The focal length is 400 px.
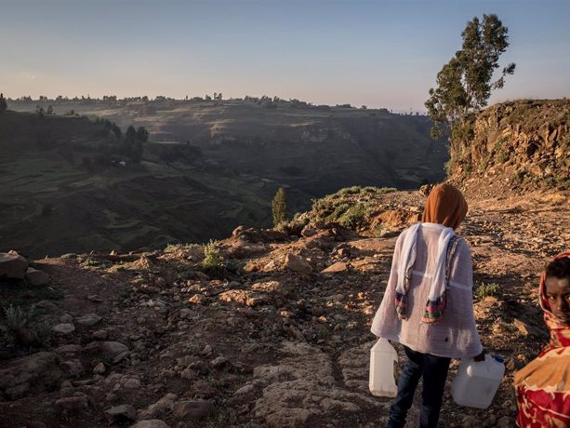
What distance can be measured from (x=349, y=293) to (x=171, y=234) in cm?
4759

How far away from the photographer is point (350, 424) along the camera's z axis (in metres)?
3.01

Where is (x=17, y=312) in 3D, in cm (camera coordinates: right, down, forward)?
(-303, 111, 463)

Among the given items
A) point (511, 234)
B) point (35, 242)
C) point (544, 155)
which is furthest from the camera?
point (35, 242)

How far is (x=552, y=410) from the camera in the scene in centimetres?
168

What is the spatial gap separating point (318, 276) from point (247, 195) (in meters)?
65.4

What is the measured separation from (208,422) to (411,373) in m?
1.67

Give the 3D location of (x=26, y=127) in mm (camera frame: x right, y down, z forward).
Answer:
(-44744, -15049, 70645)

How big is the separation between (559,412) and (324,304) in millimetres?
4003

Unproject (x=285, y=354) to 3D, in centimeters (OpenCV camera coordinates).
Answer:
(0, 152, 432)

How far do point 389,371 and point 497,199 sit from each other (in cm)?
1201

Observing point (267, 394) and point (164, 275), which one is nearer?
point (267, 394)

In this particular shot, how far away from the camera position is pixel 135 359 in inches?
166

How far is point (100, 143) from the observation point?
2929 inches

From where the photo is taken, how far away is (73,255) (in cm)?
751

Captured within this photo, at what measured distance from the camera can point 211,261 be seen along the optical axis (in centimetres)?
695

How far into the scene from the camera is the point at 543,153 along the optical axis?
13.4m

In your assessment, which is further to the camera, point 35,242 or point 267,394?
point 35,242

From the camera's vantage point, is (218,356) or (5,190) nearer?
(218,356)

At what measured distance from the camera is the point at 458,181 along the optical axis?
17.3 m

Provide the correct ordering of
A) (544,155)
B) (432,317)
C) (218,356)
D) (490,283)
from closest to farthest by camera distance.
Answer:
(432,317) → (218,356) → (490,283) → (544,155)

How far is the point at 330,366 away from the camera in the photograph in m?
4.06

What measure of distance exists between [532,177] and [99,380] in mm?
13805
